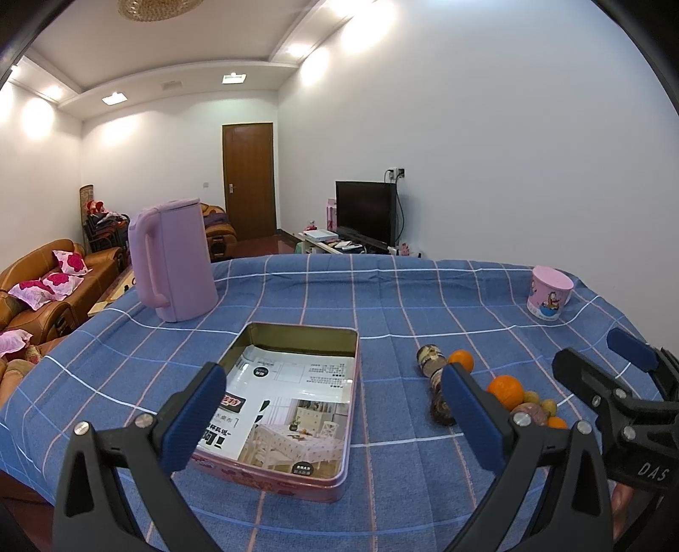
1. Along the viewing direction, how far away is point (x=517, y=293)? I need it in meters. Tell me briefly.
Somewhere near 0.470 m.
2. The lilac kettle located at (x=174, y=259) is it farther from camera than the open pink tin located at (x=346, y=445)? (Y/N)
Y
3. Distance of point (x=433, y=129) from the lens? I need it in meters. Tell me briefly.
About 1.285 m.
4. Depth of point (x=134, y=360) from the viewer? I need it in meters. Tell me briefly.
Roughly 0.301 m from the viewpoint.
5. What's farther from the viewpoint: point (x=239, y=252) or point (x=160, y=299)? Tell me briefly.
Farther: point (x=239, y=252)
